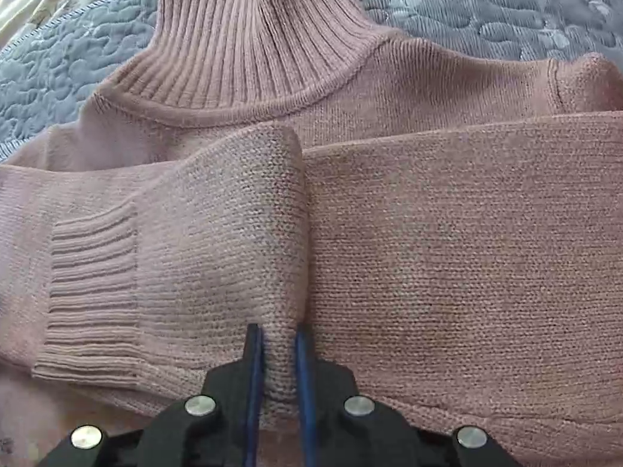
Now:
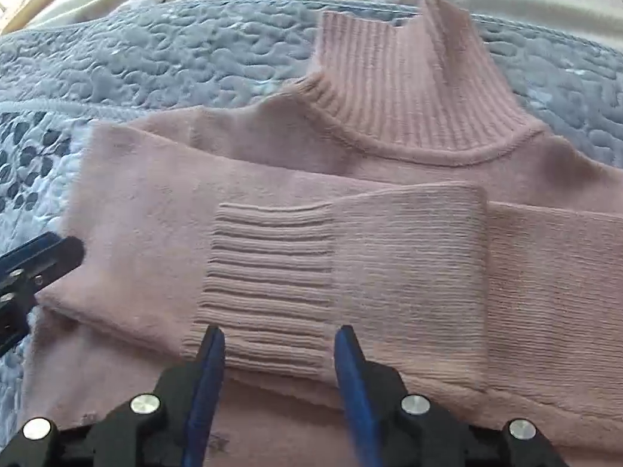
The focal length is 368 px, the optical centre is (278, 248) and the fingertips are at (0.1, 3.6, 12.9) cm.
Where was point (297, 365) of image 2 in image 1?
[116, 375]
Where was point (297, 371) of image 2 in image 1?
[117, 382]
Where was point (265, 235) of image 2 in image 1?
[87, 245]
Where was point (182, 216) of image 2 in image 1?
[36, 241]
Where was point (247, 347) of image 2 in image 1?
[76, 362]
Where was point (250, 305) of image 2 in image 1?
[80, 319]
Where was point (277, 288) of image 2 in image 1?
[97, 297]
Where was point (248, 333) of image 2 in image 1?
[78, 347]
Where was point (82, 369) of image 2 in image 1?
out of view
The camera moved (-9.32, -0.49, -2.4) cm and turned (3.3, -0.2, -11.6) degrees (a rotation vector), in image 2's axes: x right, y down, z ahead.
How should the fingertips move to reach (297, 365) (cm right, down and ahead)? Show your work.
Match in image 1: (116, 375)
Lens distortion: too large to triangulate
Depth by eye ≈ 17.0 cm
Right of the camera ≈ 0.9 cm
Down from the camera ≈ 5.6 cm
From the fingertips = (right, down, depth) − fingertips = (0.9, 5.6, 17.0) − (0.1, 3.6, 12.9) = (0.8, 2.0, 4.1) cm
If I closed now, would that point be between the fingertips? no
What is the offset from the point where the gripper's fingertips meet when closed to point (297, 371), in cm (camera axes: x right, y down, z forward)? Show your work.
Match in image 1: (117, 382)
Lens distortion: too large to triangulate
Depth by eye ≈ 16.9 cm
Right of the camera ≈ 0.9 cm
Down from the camera ≈ 5.9 cm
From the fingertips = (right, down, depth) − fingertips = (0.9, 5.9, 16.9) − (0.1, 3.6, 12.9) = (0.8, 2.3, 4.0) cm
If I closed now, would that point be between the fingertips? no
